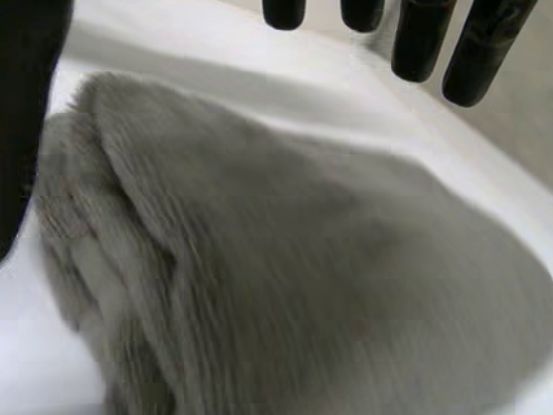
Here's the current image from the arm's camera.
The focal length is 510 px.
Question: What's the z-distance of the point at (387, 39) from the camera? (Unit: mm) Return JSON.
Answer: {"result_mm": 944}

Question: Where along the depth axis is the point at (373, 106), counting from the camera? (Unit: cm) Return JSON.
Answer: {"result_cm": 60.4}

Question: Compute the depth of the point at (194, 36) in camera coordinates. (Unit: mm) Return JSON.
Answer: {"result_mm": 535}

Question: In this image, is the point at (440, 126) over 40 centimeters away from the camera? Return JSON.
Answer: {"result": true}

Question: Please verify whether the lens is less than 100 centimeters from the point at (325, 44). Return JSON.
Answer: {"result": true}

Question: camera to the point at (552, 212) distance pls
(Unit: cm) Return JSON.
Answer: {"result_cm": 62.2}

